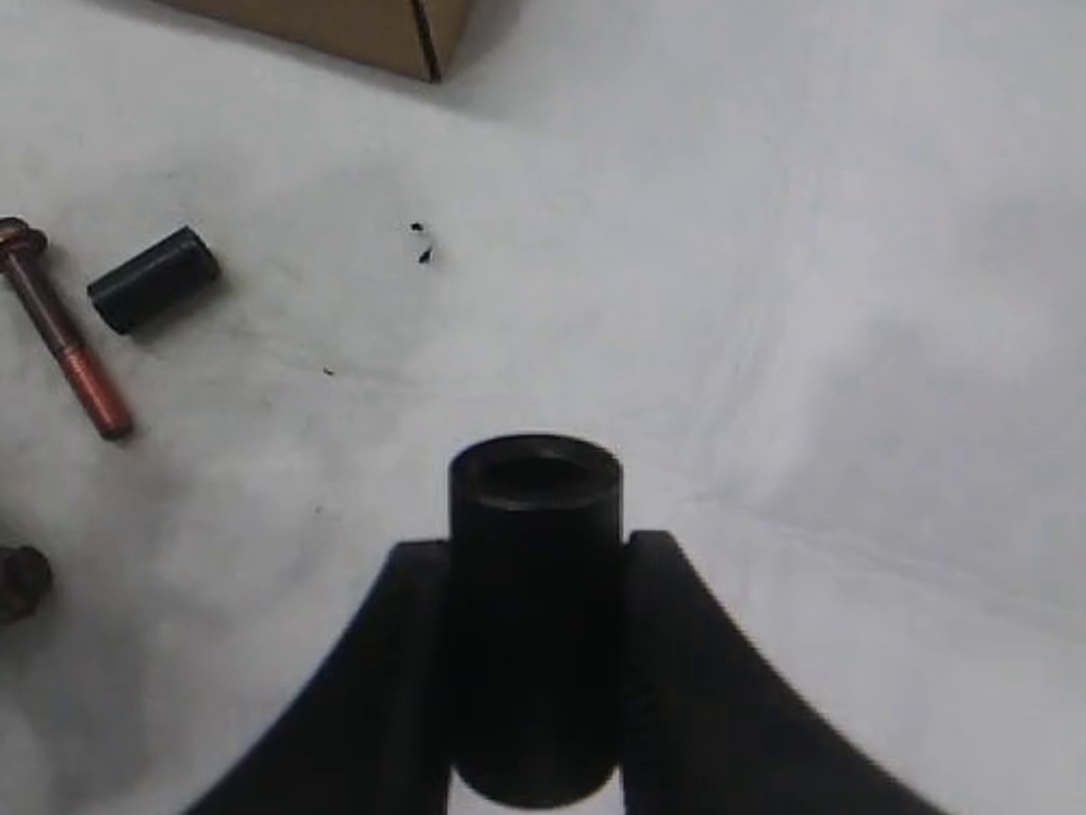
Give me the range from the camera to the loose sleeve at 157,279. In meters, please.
0.312 meters

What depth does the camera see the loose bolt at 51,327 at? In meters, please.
0.311 meters

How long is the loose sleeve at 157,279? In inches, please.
1.4 inches

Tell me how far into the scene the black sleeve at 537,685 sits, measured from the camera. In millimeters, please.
102 millimeters

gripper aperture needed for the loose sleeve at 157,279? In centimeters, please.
1.9 centimeters

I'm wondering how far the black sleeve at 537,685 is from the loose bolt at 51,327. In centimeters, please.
25.3 centimeters

